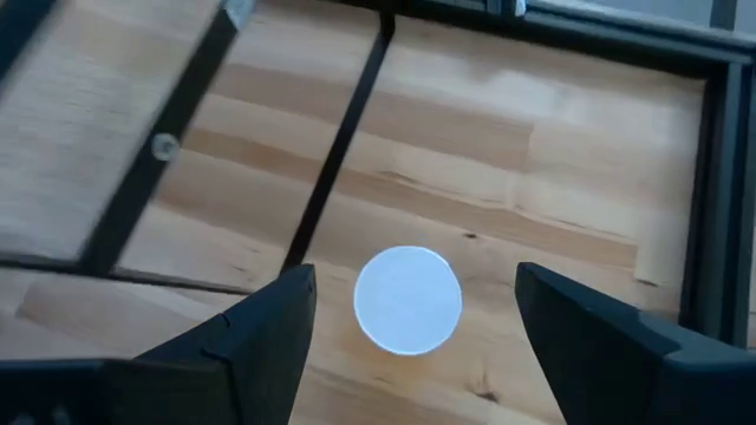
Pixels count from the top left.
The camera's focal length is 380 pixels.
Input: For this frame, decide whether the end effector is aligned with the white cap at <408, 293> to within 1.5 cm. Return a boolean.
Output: false
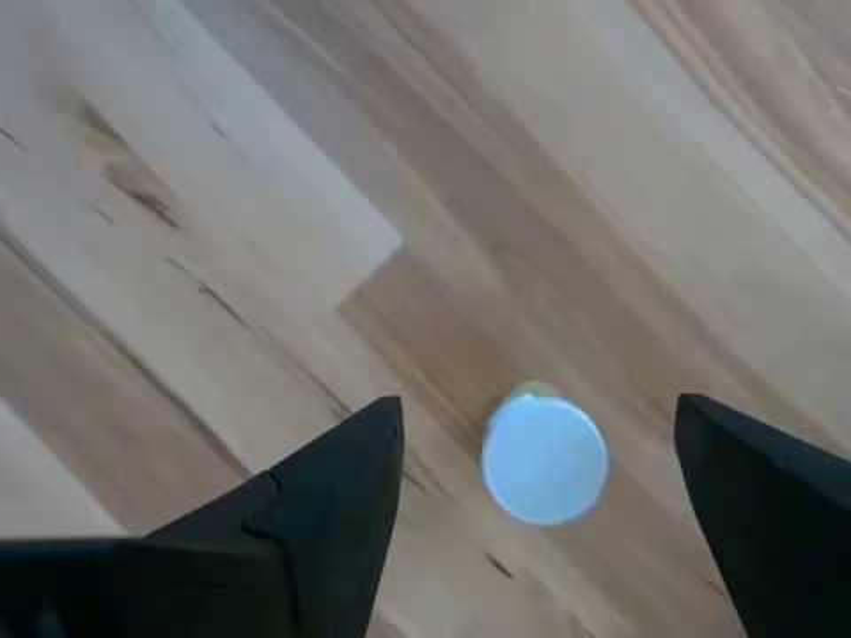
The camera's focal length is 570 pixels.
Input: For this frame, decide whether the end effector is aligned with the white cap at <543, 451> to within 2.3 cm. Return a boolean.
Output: true
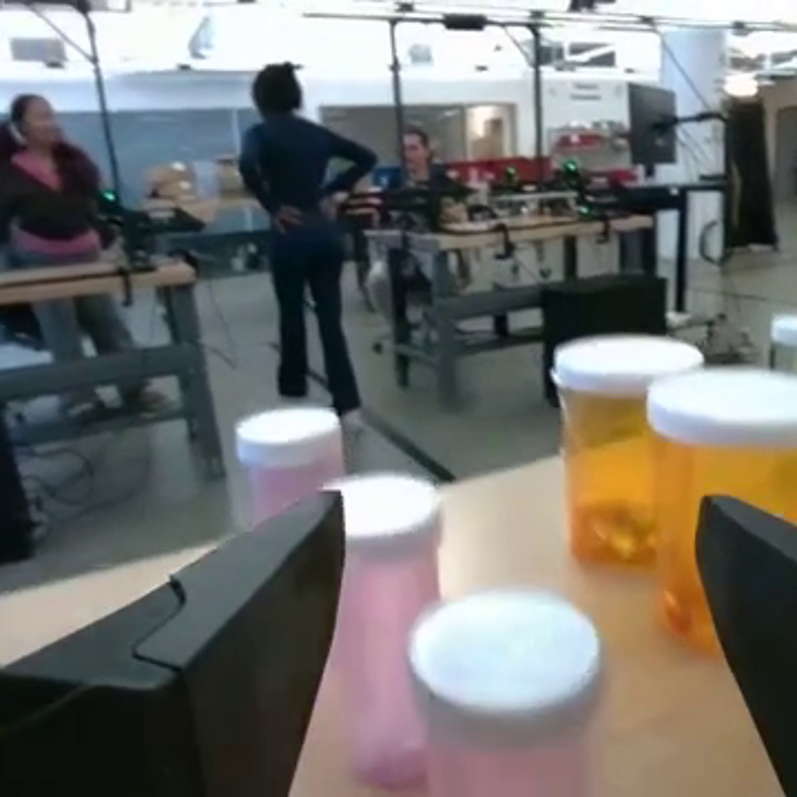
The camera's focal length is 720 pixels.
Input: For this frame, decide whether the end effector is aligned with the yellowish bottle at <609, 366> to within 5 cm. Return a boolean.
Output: true
